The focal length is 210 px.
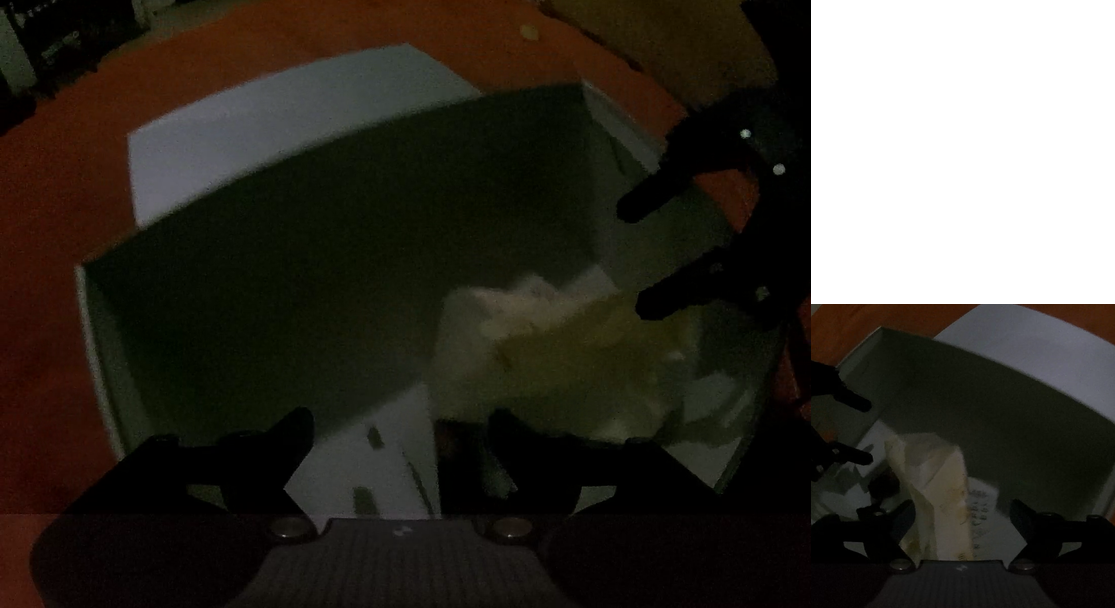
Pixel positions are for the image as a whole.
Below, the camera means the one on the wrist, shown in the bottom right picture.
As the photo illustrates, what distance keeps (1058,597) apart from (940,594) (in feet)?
0.105

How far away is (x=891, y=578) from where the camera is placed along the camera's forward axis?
0.052 metres

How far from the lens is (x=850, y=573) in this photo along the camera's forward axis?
0.050 m

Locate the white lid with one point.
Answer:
(1048,356)

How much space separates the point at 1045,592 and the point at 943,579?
3.0 cm

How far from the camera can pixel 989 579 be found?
0.053m

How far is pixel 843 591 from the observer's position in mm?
42

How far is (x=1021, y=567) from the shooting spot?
0.058 m

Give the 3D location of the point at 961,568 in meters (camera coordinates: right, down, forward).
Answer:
(0.000, 0.035, 0.059)

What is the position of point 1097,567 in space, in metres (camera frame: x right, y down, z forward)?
(0.043, 0.036, 0.051)

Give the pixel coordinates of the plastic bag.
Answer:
(936, 489)

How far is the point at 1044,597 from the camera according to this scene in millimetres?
43

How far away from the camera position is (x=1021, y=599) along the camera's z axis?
1.74 inches

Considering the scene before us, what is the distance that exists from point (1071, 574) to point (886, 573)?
0.057m

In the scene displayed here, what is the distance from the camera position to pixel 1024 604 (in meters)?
0.042

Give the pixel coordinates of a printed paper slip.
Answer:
(981, 506)

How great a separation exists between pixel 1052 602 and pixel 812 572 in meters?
0.070
